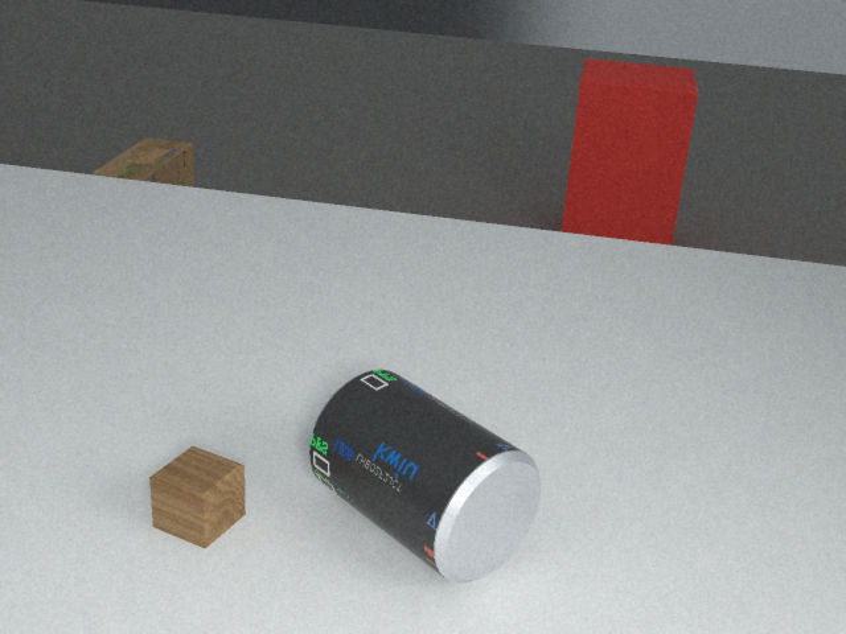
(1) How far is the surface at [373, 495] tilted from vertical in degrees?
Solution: 3
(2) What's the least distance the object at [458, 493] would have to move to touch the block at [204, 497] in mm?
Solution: 35
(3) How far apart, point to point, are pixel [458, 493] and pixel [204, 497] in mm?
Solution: 132
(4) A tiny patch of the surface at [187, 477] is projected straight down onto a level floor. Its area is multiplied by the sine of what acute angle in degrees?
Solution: 90
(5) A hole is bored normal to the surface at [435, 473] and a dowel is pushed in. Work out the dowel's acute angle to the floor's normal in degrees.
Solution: 41
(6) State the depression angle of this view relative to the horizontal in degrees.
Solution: 26
